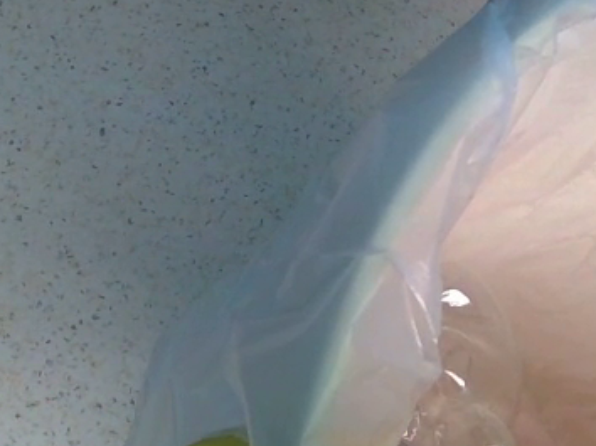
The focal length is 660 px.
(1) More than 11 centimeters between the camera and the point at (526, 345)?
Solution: yes
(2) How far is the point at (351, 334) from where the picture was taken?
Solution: ~7.5 centimeters
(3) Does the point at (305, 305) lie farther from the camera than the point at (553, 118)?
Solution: no
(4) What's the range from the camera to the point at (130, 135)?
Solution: ~38.8 centimeters
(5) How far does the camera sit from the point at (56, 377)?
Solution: ~33.8 centimeters
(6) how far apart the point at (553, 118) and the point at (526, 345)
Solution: ~13.6 centimeters
